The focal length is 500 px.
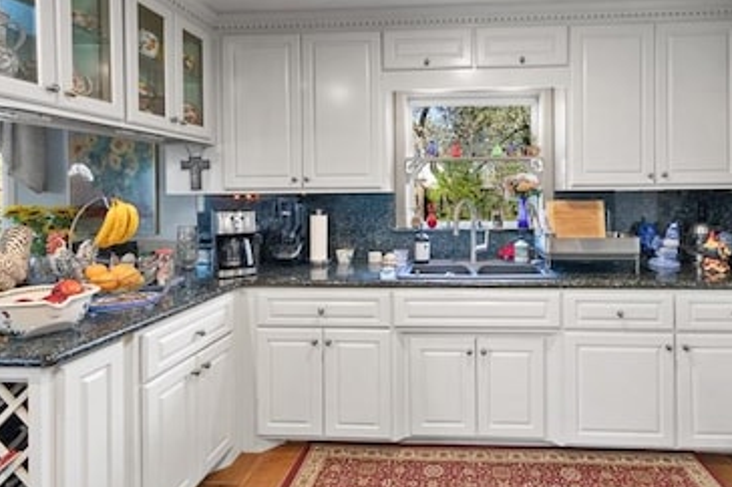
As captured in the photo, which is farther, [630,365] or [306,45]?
[306,45]

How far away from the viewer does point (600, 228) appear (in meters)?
2.61

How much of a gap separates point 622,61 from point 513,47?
599 millimetres

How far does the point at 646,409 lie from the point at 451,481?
39.7 inches

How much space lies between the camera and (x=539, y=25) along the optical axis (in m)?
2.56

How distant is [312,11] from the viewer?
2.83m

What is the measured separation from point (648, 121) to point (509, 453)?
1888 millimetres

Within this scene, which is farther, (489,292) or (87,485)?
(489,292)

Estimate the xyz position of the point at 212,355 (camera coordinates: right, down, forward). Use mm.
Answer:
(-661, 490, 2472)

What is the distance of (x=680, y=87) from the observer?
2403mm

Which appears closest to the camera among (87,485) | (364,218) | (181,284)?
(87,485)

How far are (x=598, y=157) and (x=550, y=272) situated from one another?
2.25 ft

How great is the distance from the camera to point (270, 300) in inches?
107

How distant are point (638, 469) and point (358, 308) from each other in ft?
5.07

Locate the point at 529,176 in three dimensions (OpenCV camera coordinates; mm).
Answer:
(1013, -415, 2890)

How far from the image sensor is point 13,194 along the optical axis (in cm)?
367

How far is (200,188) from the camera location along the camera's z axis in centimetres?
306

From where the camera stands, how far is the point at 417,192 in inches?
122

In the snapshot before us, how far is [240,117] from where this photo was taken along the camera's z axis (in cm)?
300

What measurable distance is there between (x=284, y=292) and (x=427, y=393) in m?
0.89

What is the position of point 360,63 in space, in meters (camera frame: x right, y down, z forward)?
(-0.01, -1.04, 2.81)

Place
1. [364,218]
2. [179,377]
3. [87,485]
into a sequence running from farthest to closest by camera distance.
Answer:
[364,218] → [179,377] → [87,485]
